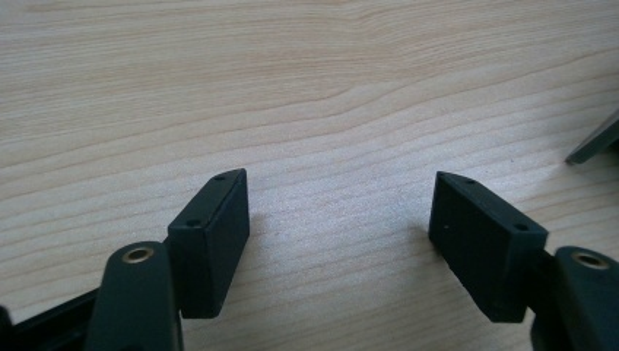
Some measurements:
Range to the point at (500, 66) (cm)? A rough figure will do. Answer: 15 centimetres
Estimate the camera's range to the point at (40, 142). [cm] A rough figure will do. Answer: 13 centimetres
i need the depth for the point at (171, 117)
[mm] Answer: 133 millimetres
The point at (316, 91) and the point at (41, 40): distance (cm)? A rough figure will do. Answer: 14 centimetres
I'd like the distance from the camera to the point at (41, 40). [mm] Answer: 156 millimetres
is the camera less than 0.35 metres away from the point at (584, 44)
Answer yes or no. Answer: yes
